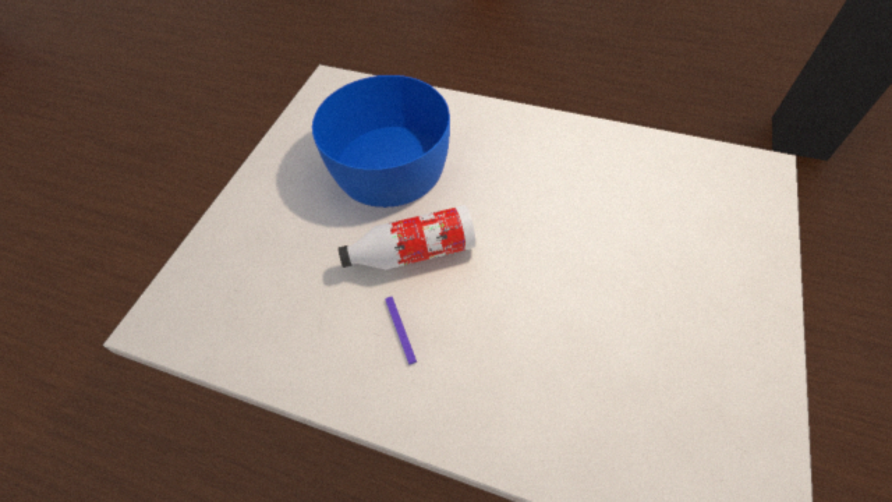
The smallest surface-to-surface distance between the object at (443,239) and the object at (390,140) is 2.1 inches.
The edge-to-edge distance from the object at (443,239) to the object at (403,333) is 1.5 inches.
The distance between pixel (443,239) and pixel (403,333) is 5.5 inches.
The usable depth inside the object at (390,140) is 3.8 inches.
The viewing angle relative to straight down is 34°.
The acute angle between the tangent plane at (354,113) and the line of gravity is 9°.
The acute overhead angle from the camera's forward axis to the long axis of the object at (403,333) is 18°.
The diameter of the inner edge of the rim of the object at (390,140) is 8.1 inches.
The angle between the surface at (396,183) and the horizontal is 85°.
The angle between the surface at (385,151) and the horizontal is 0°.
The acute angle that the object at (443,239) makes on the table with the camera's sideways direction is 15°.
